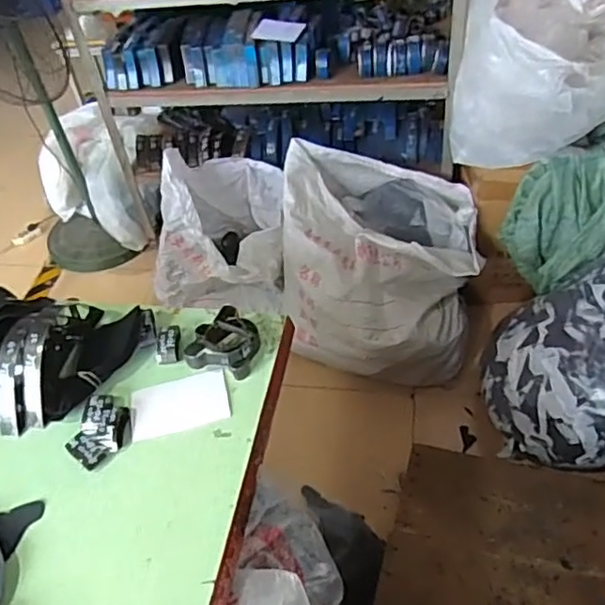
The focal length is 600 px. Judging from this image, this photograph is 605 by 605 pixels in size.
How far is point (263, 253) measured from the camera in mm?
1806

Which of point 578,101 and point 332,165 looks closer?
point 578,101

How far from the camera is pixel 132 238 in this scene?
225.8 centimetres

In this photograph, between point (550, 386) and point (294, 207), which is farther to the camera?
point (294, 207)

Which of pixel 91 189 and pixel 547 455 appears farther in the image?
pixel 91 189

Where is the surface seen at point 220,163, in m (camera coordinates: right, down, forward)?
(-0.250, -0.421, 1.820)

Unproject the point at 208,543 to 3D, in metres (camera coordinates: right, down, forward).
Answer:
(-0.125, 0.320, 0.795)

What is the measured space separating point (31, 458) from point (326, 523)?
2.270 feet

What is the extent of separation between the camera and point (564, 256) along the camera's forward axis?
62.79 inches

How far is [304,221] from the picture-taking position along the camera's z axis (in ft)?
5.465

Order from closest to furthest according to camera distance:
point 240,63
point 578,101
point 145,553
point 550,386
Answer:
1. point 145,553
2. point 578,101
3. point 550,386
4. point 240,63

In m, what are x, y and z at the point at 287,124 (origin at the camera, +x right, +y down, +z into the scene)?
(-0.045, -0.551, 1.855)

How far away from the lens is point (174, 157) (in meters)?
1.664

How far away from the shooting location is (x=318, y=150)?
66.67 inches

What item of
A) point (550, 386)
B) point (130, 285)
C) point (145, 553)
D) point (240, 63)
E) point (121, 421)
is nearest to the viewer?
point (145, 553)

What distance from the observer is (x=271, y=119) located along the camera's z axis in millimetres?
1905

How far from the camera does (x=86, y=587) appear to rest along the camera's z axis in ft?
2.539

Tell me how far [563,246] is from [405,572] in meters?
0.912

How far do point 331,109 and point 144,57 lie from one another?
636 millimetres

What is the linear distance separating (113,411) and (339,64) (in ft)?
4.006

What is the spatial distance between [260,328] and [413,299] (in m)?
0.734

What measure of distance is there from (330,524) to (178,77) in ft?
4.274

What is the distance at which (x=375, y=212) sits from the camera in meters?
1.804
